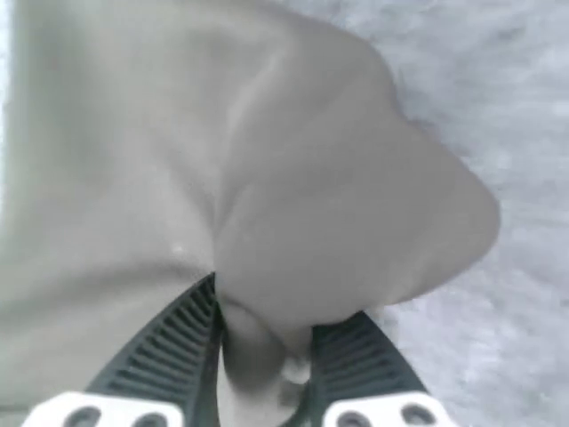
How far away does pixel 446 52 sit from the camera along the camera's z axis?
0.12m

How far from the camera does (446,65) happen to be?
0.12 m

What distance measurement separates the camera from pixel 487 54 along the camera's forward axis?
0.12 metres

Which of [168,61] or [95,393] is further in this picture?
[168,61]

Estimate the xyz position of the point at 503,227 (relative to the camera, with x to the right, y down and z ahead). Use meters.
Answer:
(0.071, 0.004, 0.135)

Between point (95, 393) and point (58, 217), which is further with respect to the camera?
point (58, 217)

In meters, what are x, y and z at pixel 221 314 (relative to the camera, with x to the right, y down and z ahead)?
(-0.020, 0.028, 0.113)

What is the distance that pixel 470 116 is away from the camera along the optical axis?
12.5cm

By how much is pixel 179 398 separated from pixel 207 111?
0.265 ft

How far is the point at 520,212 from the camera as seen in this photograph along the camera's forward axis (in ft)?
0.44

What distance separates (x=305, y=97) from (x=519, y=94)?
0.07m

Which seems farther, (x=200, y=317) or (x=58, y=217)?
(x=58, y=217)

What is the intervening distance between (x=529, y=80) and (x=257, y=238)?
0.312 feet

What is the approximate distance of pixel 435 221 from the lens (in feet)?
0.41

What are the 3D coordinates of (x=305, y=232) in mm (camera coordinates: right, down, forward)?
(4, 6, 125)

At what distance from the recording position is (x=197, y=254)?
13.5 centimetres

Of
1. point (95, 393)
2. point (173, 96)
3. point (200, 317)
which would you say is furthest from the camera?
point (173, 96)

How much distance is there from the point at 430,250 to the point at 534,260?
42 mm

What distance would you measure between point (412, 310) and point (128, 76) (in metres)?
0.12

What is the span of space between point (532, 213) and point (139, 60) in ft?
0.44

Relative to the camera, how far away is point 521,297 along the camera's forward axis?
144 millimetres

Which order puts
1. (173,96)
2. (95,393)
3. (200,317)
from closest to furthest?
(95,393) → (200,317) → (173,96)

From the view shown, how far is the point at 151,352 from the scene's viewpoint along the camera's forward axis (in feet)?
0.29
